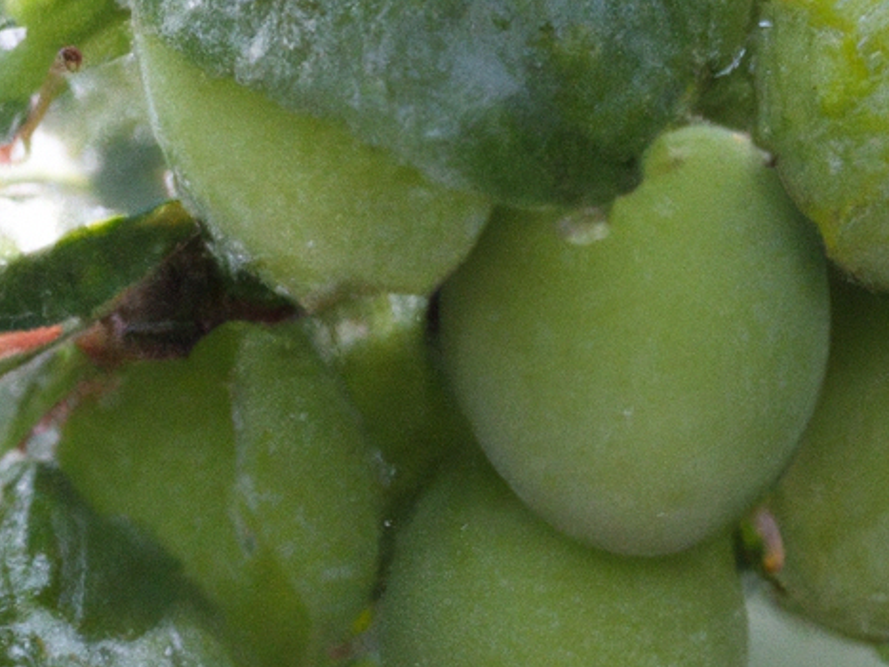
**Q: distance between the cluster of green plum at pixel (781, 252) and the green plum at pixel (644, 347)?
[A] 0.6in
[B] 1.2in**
[A] 0.6in

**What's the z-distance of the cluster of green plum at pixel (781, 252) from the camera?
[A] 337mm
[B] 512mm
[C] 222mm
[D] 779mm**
[C] 222mm

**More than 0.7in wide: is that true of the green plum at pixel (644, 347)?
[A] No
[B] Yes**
[B] Yes

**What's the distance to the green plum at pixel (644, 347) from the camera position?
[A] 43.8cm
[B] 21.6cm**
[B] 21.6cm

